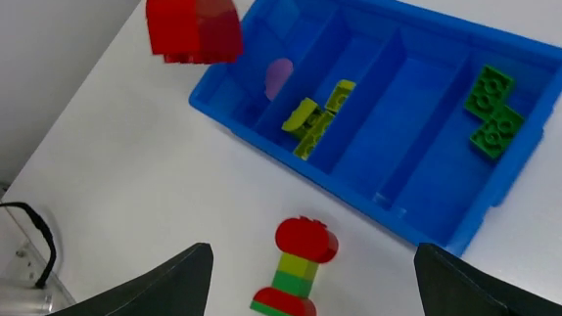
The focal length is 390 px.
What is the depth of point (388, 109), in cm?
44.0
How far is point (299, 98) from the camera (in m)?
0.462
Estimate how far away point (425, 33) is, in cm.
38.5
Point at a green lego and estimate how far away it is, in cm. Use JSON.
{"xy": [492, 88], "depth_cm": 37.1}
